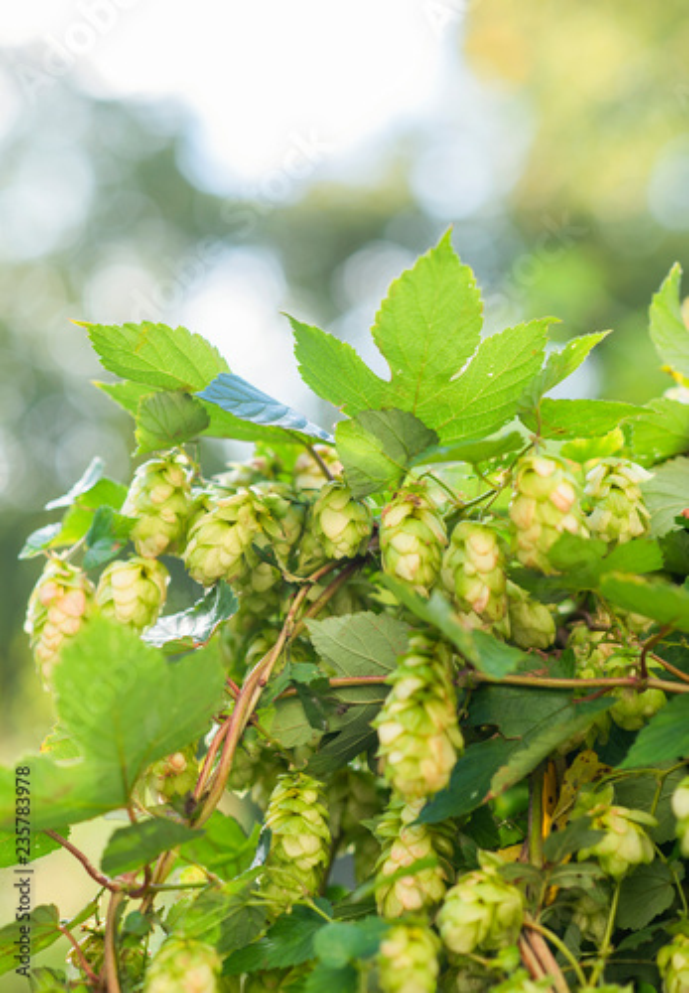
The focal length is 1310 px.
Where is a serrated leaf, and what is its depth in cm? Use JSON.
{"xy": [155, 354], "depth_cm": 46.9}
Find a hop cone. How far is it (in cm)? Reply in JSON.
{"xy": [419, 721], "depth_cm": 36.2}
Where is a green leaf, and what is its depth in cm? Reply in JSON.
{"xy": [427, 328], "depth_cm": 42.0}
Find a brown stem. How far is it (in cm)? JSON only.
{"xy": [84, 862], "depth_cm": 39.7}
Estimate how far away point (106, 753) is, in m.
0.360
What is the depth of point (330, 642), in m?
0.429
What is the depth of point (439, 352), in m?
0.425
